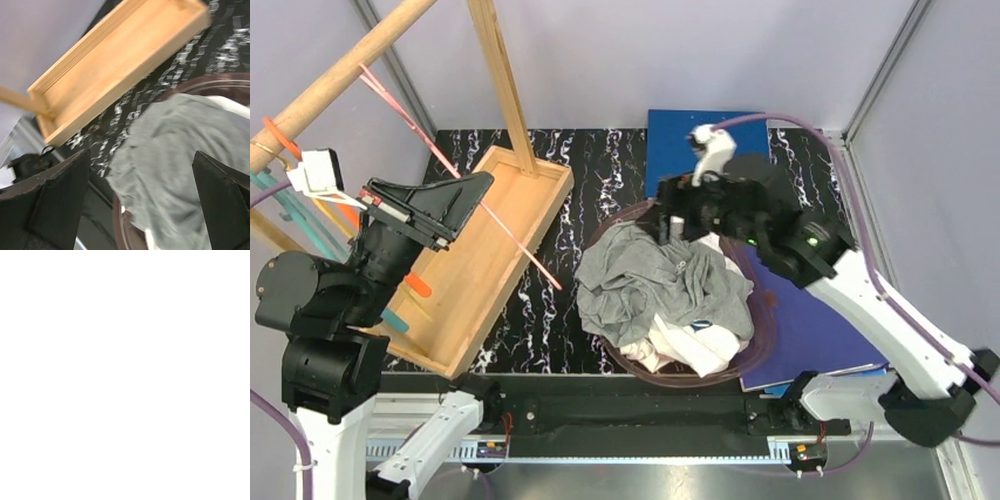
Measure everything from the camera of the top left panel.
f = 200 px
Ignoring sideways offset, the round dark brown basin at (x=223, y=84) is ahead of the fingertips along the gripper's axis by 9.4 inches.
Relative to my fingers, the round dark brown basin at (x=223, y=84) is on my right.
